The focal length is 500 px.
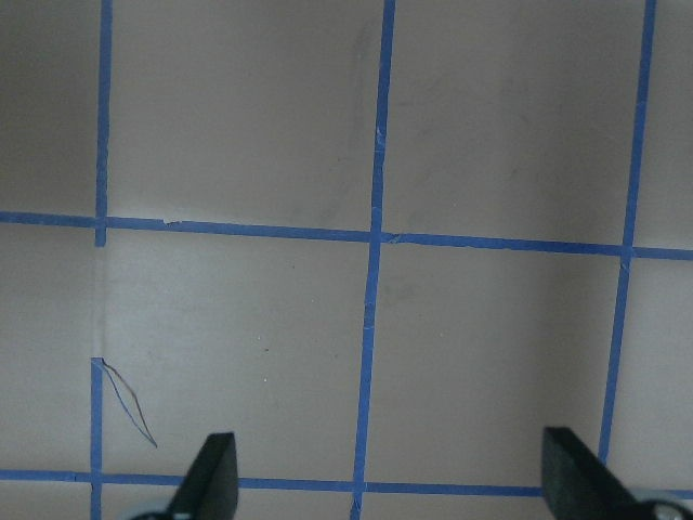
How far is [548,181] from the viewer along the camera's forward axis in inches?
18.32

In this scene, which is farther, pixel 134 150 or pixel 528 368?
pixel 528 368

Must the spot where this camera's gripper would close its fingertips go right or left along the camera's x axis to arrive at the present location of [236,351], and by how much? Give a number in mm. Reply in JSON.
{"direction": "left", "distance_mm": 116}

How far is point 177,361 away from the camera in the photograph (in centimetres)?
46.4

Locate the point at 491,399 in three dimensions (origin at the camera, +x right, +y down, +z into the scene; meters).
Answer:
(0.136, 0.133, 0.483)

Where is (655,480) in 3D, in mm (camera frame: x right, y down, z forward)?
(307, 221, 501)

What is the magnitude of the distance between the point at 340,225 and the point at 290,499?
10.49 inches

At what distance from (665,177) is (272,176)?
0.37 metres

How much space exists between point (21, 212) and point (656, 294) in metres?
0.59

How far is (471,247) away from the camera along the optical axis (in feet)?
1.53

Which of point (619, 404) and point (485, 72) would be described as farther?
point (619, 404)

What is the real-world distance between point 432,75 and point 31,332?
1.409 feet

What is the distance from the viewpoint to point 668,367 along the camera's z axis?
0.49m

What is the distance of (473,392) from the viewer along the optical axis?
1.580 ft

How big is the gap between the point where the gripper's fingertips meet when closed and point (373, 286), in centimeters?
30.9

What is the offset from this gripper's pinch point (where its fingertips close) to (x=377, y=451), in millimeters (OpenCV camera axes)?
(16, 125, 322)

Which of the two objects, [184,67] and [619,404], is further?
[619,404]

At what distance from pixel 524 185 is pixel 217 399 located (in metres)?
0.35

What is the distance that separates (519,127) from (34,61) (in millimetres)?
432

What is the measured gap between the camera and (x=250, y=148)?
449 mm

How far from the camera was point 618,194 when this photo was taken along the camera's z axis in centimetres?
47.0

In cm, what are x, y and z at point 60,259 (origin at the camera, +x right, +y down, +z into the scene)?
(-25.9, -0.1, 45.1)

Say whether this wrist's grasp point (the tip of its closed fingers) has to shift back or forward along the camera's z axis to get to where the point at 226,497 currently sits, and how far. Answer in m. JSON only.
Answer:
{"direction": "back", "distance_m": 0.027}

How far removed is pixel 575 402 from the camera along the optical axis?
0.49 metres

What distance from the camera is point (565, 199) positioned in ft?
1.53
